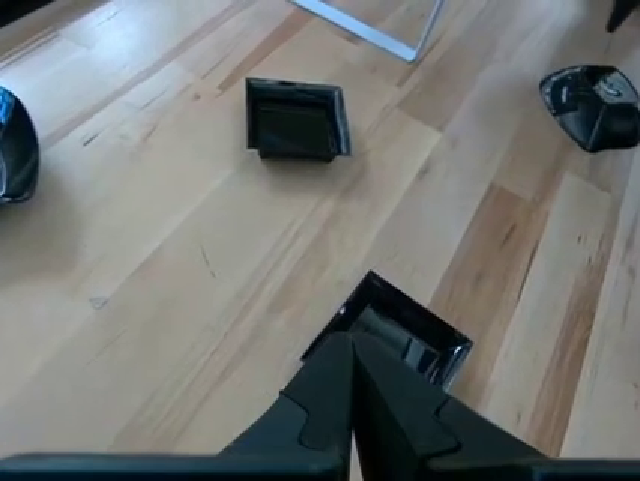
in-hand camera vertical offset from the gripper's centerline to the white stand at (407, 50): 9.1 cm up.
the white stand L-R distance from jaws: 6.3 cm to the right.
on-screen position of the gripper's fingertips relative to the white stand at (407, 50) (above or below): Below.
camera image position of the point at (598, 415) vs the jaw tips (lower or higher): Lower.
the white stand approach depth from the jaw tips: 32.1 cm.
